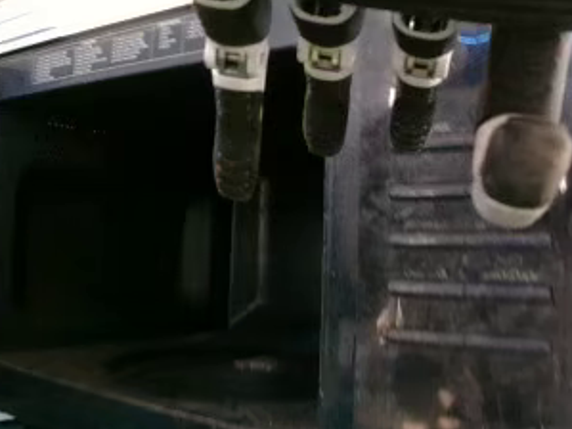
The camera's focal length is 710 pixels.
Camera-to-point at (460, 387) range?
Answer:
about 24.5 centimetres
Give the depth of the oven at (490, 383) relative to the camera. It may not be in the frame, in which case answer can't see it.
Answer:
about 23.9 centimetres
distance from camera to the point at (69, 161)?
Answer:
about 56.5 centimetres
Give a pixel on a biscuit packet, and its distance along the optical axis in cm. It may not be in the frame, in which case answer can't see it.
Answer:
can't see it
